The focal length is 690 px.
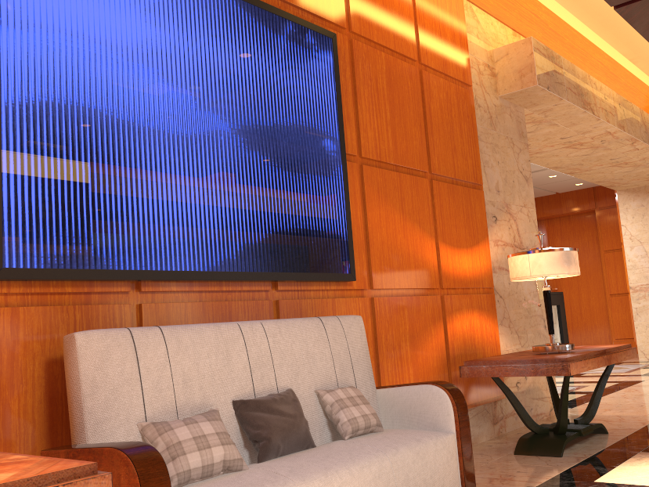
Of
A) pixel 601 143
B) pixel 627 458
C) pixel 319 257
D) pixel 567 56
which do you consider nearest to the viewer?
pixel 319 257

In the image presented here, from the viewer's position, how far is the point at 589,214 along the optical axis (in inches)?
516

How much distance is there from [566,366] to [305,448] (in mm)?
1844

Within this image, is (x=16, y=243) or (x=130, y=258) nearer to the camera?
(x=16, y=243)

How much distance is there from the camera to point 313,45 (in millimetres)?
3875

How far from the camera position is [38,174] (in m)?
2.54

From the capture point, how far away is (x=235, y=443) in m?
2.70

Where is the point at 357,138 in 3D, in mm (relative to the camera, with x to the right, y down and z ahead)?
(200, -640, 4201)

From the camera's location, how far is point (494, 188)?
560cm

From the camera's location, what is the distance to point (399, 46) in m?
4.68

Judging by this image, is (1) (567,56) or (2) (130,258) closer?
(2) (130,258)

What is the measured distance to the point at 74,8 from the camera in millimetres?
2743

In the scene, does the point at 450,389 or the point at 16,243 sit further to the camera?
the point at 450,389

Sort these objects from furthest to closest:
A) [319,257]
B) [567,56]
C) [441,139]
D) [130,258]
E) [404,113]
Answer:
[567,56]
[441,139]
[404,113]
[319,257]
[130,258]

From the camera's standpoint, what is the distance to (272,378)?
9.64 feet

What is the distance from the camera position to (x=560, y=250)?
4.38m

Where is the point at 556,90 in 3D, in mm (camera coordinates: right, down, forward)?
(2026, -1338, 5996)

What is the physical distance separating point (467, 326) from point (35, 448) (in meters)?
3.15

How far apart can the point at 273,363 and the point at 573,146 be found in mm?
6033

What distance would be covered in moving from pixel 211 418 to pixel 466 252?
2.91 meters

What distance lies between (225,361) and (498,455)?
2373 millimetres

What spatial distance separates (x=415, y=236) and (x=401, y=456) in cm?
193

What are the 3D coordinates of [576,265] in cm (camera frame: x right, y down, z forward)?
(163, 14, 444)
